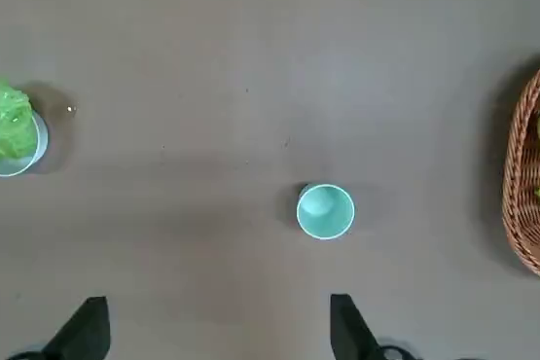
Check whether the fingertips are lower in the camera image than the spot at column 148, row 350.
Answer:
no
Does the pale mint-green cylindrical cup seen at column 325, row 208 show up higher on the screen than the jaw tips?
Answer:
yes
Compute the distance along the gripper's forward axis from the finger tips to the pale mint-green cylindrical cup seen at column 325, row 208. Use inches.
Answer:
16.1 inches
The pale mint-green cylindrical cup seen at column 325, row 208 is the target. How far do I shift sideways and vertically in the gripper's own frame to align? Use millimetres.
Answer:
131 millimetres right, 58 millimetres down
